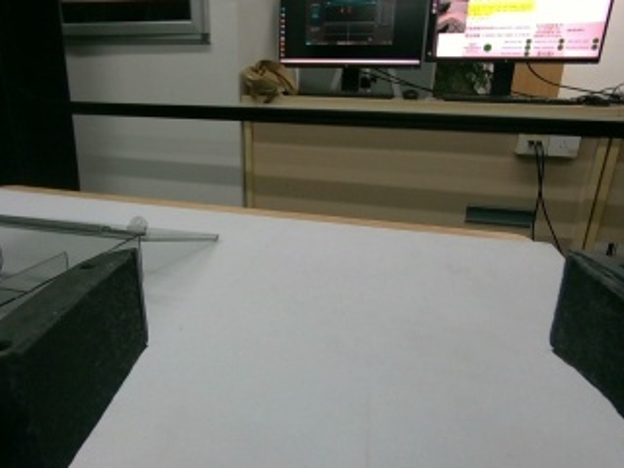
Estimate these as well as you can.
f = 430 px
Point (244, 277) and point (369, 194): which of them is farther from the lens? point (369, 194)
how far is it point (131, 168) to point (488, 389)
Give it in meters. 1.63 m
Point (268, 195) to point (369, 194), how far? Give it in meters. 0.37 m
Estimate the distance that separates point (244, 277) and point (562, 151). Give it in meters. 1.24 m
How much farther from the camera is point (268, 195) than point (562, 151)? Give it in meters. 0.29 m
